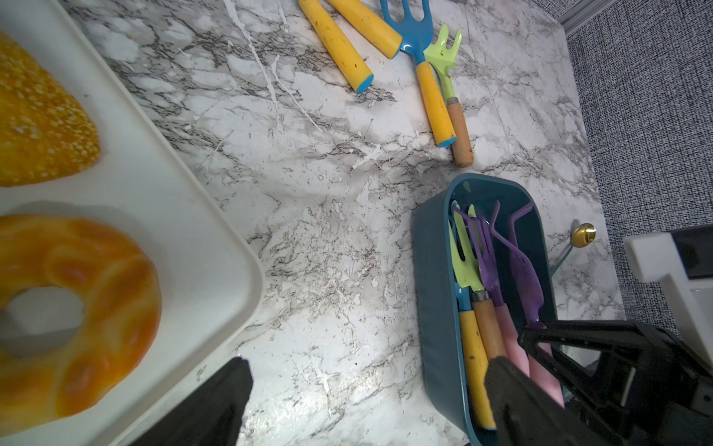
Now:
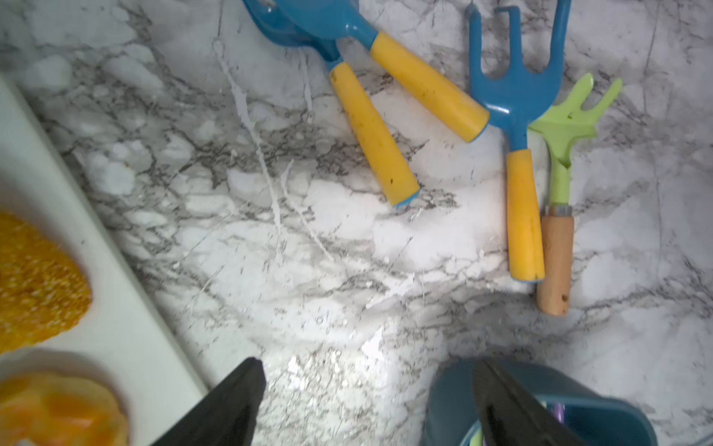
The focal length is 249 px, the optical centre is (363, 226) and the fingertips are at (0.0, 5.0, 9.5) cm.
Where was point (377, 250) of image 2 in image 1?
[351, 126]
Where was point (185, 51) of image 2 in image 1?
out of view
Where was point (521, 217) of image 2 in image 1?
[434, 100]
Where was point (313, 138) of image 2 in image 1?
[291, 43]
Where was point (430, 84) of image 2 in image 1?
[365, 13]
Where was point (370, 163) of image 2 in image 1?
[336, 60]
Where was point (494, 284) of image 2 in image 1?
[429, 154]
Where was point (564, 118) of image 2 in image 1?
[439, 54]
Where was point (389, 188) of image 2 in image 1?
[355, 72]
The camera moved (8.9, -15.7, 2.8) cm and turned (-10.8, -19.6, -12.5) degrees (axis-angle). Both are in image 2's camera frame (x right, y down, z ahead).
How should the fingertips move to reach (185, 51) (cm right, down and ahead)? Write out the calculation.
In image 1: out of view, so can't triangulate
Depth by eye ≈ 16.8 cm
Right of the camera ≈ -12.1 cm
Down from the camera ≈ -11.1 cm
Offset = (right, down, depth) - fingertips = (-12.1, -11.1, 16.8) - (0.0, 5.0, 9.5) = (-12.1, -16.1, 7.3) cm
Between the fingers? no
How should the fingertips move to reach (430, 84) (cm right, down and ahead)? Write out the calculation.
In image 1: (365, 13)
Lens distortion: small, but non-square pixels can throw off triangulation
Depth by eye ≈ 17.9 cm
Right of the camera ≈ 4.8 cm
Down from the camera ≈ -9.6 cm
Offset = (right, down, depth) - fingertips = (4.8, -9.6, 17.9) - (0.0, 5.0, 9.5) = (4.8, -14.6, 8.4) cm
Between the fingers? no
